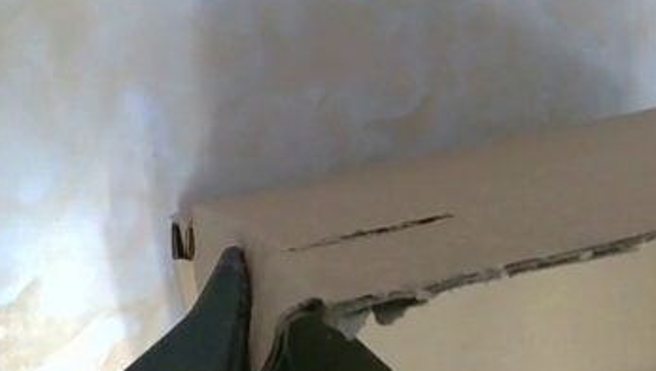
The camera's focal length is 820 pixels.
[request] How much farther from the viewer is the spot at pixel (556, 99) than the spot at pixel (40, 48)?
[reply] 0.082 m.
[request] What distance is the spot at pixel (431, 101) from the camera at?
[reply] 0.299 m.
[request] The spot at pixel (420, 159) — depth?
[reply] 0.295 m.
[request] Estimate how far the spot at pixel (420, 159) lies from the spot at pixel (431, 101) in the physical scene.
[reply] 0.022 m.
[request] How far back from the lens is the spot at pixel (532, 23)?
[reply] 0.309 m.
